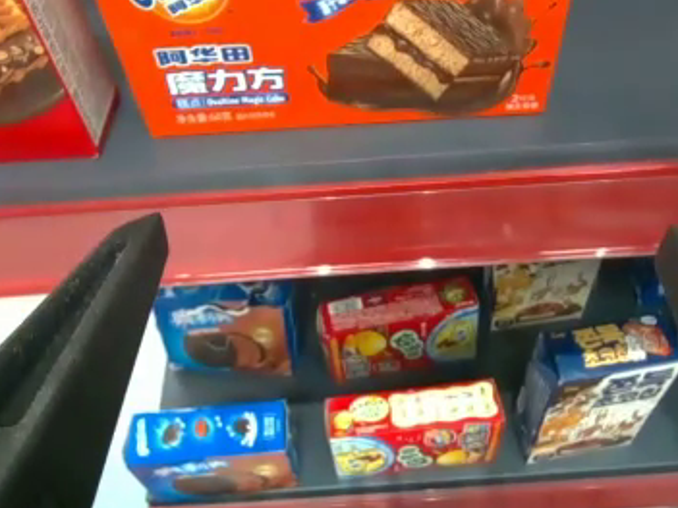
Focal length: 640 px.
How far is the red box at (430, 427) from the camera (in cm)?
55.9
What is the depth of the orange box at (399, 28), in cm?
25.2
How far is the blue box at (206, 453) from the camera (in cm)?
54.3
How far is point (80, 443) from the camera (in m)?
0.091
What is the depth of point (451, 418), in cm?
54.9
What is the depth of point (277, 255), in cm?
27.9
